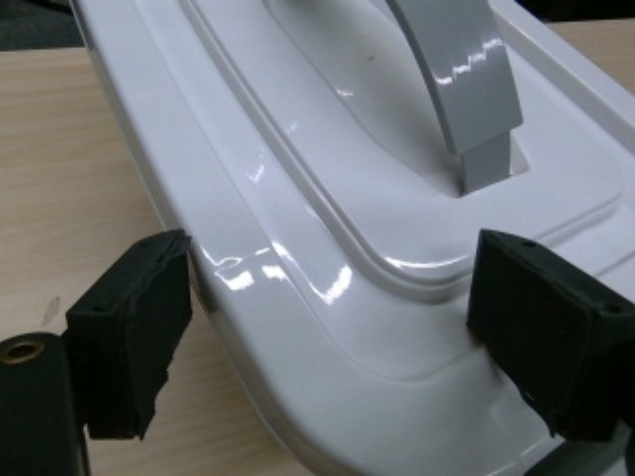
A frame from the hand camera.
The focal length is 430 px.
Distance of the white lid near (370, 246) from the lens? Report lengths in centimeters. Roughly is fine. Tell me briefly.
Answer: 12 cm, roughly.
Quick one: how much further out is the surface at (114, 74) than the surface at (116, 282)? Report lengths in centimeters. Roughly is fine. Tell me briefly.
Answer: by 7 cm
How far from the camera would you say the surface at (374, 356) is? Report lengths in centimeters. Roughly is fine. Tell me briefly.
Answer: I'd estimate 10 cm.
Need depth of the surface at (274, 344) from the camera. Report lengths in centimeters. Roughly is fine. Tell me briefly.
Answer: The depth is 9 cm.
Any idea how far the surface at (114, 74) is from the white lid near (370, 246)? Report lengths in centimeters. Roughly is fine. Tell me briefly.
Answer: The distance is about 10 cm.
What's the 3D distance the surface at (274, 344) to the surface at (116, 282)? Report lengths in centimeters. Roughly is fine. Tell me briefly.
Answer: Best guess: 3 cm.
